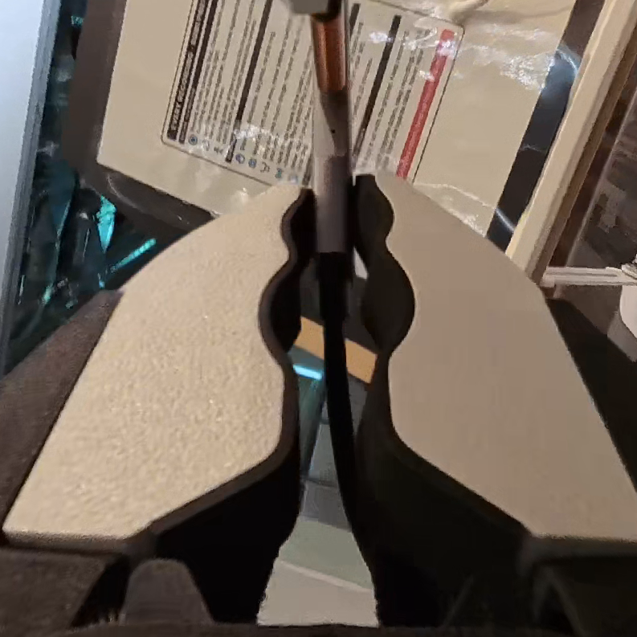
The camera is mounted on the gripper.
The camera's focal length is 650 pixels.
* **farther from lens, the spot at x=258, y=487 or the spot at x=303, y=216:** The spot at x=303, y=216.
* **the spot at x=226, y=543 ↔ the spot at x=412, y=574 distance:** 57mm.
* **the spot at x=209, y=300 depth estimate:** 94mm.
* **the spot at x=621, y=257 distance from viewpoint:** 2265mm.
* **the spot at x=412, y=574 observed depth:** 120mm.
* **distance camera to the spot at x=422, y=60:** 348mm.
